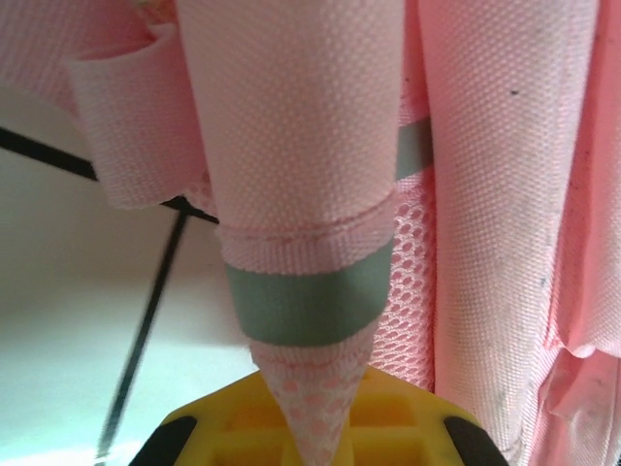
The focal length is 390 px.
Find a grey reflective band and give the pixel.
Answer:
[310,303]

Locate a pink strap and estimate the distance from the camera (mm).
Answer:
(300, 193), 50 mm

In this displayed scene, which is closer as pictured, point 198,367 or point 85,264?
point 85,264

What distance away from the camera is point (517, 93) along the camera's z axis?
0.209ft

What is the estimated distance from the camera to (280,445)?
0.057 m

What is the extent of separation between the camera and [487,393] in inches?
3.57

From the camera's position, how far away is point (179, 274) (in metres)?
0.110

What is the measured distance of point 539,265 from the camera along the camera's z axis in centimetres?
7.8

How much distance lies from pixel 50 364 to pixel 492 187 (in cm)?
10.4

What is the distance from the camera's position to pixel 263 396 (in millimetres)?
71

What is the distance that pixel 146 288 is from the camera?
10.4 centimetres

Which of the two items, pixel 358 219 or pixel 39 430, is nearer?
pixel 358 219

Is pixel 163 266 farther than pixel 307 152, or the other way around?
pixel 163 266

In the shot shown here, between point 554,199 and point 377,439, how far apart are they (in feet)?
0.180

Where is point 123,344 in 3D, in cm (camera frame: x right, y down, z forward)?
(-5.0, 2.9, 10.2)

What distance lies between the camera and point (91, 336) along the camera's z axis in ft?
0.314

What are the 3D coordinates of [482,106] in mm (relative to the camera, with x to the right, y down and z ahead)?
(30, -22, 66)

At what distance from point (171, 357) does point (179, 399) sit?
1.5 cm
